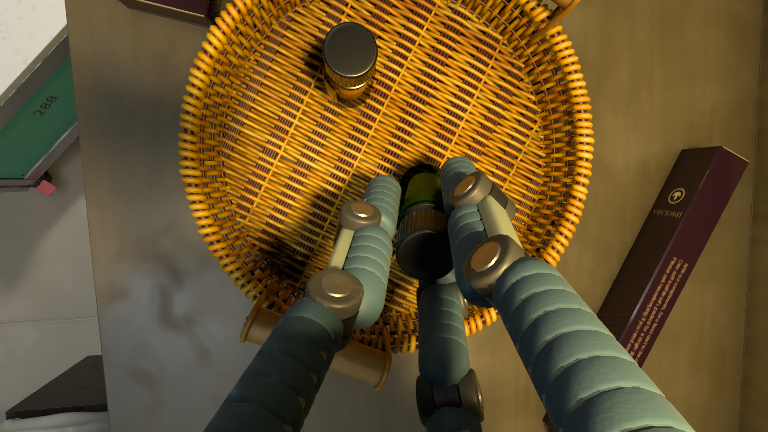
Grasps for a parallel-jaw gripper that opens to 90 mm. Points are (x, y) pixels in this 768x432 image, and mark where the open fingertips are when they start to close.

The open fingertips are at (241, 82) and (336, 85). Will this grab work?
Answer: No

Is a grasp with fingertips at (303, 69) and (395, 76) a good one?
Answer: Yes

